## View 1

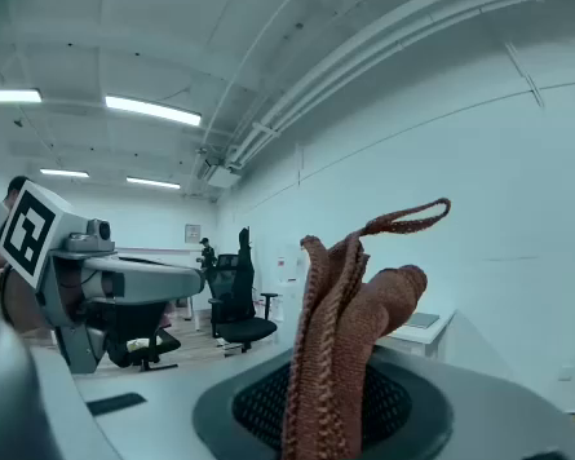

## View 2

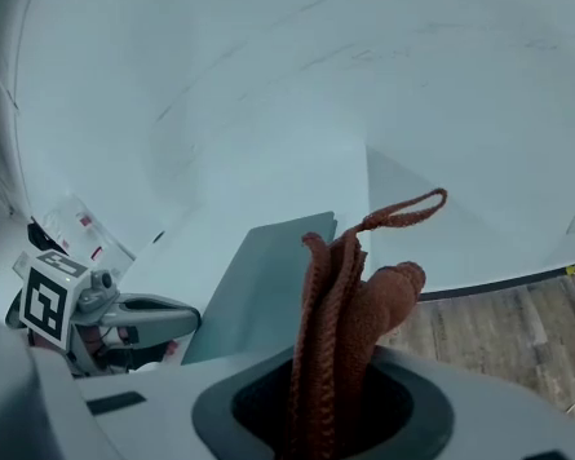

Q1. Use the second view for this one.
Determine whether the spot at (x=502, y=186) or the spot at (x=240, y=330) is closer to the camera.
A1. The spot at (x=240, y=330)

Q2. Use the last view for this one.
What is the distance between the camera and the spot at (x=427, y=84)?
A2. 0.28 metres

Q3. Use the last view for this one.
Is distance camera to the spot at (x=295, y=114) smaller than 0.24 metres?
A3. No

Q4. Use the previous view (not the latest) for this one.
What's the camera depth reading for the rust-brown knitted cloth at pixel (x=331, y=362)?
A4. 0.06 metres

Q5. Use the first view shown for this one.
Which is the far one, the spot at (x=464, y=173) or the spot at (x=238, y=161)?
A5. The spot at (x=238, y=161)

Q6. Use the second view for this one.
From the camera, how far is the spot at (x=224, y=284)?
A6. 0.24 metres

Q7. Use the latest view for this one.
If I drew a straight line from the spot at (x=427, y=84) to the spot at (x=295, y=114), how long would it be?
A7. 0.29 metres

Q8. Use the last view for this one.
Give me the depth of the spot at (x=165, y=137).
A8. 0.57 metres

